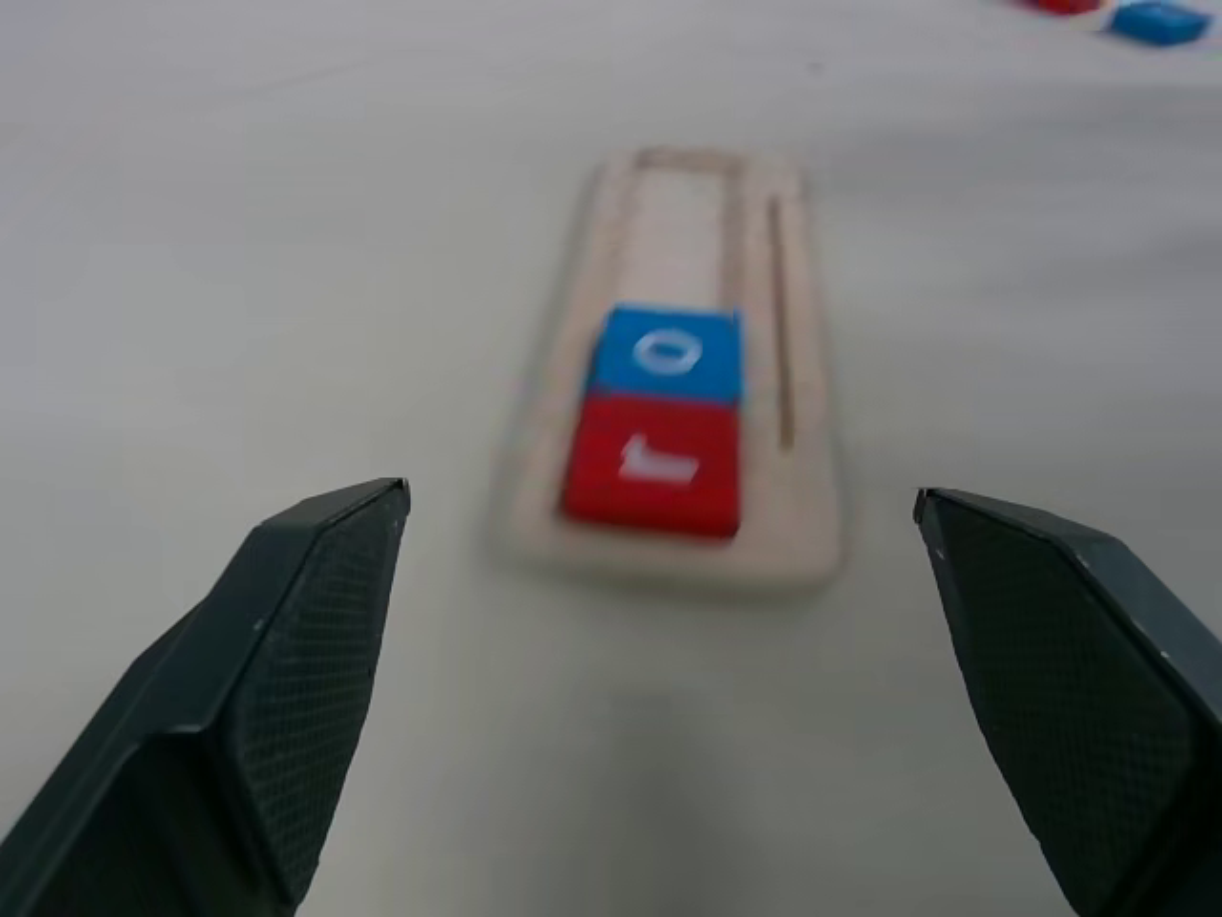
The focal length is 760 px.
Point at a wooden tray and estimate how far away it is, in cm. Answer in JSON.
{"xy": [694, 228], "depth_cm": 23.5}
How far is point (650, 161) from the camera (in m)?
0.266
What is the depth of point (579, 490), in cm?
14.9
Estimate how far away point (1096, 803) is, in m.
0.066
